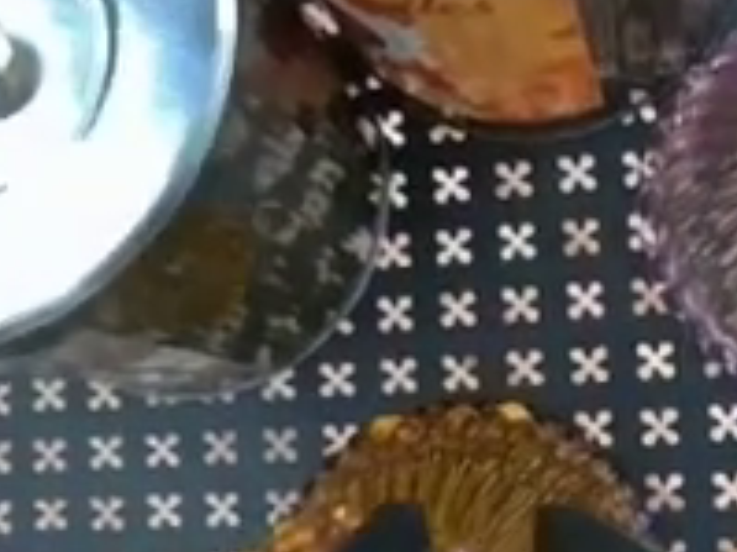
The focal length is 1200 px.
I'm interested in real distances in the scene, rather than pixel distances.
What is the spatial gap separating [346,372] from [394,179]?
35mm

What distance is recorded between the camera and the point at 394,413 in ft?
0.689

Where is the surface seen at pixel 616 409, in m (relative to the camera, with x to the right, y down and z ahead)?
(0.042, 0.023, 0.202)

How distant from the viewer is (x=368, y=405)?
211 mm

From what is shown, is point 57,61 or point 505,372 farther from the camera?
point 505,372

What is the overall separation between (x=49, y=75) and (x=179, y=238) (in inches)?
0.89

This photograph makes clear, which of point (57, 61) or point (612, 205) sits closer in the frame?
point (57, 61)

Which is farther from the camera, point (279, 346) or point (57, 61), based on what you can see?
point (279, 346)

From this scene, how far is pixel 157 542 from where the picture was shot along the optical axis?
0.708 ft

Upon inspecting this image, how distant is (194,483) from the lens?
0.708 feet

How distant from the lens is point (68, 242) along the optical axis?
13.1 centimetres

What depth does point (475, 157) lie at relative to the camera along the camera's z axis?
0.700 feet

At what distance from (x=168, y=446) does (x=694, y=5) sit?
117 mm

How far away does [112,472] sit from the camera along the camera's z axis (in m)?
0.220

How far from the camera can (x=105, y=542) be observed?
0.218 metres

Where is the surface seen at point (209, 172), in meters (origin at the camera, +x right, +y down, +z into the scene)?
(-0.017, -0.011, 0.133)

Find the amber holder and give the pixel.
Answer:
(453,524)

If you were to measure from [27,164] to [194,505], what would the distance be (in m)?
0.099
